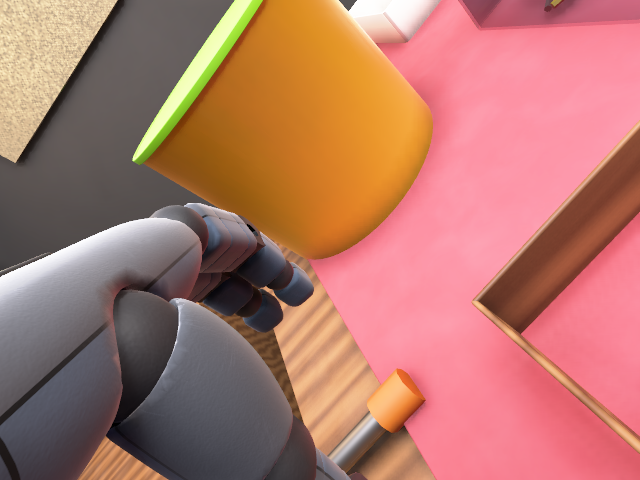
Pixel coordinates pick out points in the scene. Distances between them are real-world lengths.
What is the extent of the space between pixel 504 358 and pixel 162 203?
5.255 feet

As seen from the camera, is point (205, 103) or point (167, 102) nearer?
point (205, 103)

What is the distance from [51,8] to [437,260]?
1.516m

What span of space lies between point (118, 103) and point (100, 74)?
0.351 ft

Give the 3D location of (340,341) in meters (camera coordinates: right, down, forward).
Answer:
(0.024, 0.120, 0.465)

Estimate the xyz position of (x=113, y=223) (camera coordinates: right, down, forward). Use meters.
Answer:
(-0.860, -0.069, 1.637)

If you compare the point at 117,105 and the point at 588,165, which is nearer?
the point at 588,165

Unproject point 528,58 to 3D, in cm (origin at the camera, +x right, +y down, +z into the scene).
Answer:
(24.0, -20.9, 45.2)

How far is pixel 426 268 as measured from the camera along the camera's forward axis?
0.408m

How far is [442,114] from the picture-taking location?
1.717 ft

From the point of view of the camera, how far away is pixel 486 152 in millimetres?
427

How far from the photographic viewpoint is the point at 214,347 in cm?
7.1

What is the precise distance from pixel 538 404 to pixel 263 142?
1.089 ft

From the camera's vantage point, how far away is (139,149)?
523mm

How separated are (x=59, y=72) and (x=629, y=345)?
166.7 cm

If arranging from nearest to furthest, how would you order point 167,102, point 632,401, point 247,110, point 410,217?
point 632,401, point 247,110, point 410,217, point 167,102

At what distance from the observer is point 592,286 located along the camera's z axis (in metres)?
0.281

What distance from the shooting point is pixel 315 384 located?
460 mm

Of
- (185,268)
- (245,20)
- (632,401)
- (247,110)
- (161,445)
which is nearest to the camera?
(161,445)

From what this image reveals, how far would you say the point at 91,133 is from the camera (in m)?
1.474

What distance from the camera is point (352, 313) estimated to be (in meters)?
0.458

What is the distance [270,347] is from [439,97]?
2.396ft

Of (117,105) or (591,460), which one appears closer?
(591,460)
